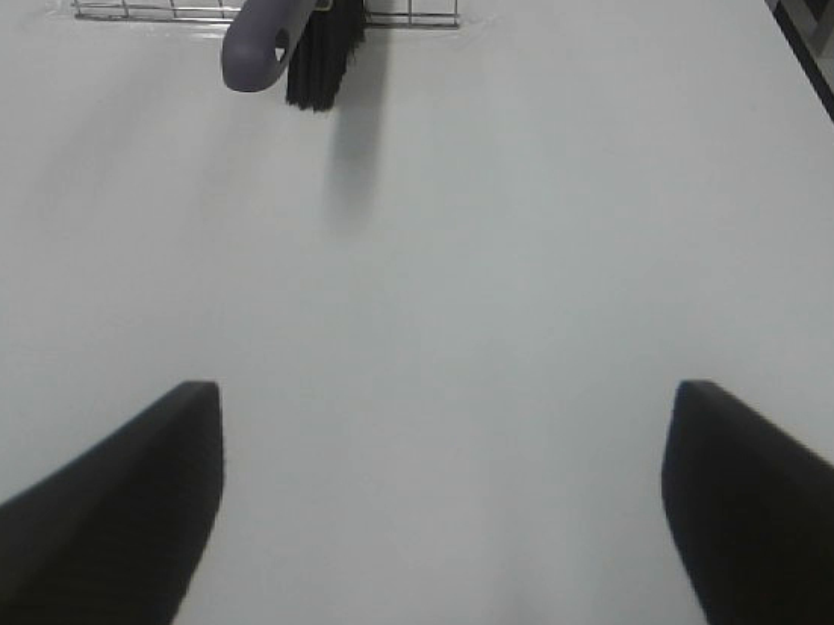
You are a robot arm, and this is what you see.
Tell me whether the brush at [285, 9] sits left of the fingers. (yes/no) Yes.
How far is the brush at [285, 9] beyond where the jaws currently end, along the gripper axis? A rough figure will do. 30 cm.
